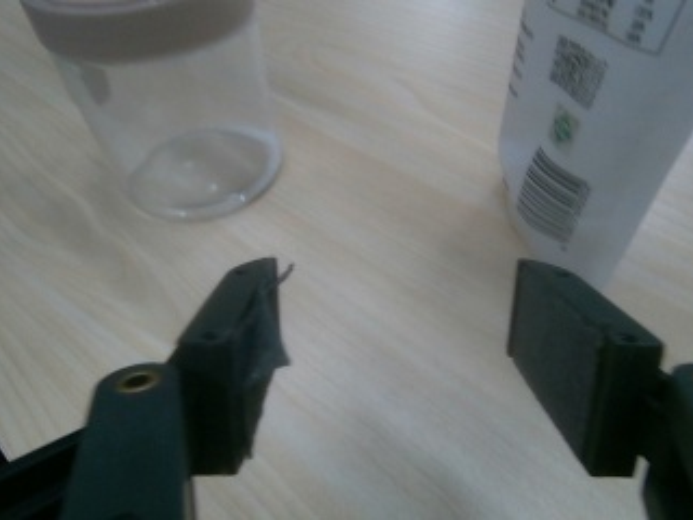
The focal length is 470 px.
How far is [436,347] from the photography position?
169 mm

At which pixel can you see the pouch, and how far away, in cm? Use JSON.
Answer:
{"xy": [598, 131], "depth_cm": 13.9}

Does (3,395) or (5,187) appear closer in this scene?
(3,395)

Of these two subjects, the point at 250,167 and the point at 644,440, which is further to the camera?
the point at 250,167

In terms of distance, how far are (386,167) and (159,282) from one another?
11.9 centimetres

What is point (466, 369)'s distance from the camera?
163 millimetres

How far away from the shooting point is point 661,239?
19.7 cm

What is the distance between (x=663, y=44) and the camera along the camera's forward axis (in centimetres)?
11.7

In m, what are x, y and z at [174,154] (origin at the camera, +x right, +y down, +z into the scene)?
(-0.069, -0.042, 0.188)

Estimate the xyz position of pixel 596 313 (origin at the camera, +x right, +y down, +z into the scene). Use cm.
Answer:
(4.0, 0.9, 7.5)

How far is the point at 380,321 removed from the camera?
17.7 centimetres

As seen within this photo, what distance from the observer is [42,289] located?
0.20 m

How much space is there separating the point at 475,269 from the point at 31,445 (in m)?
0.17

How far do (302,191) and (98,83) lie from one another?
95mm

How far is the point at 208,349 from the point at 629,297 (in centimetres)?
17.0

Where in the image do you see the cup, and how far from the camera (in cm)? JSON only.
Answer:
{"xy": [187, 131], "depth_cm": 18.3}

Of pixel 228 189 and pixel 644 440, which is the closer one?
pixel 644 440

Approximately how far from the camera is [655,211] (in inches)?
8.18

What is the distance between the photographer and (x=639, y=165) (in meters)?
0.14
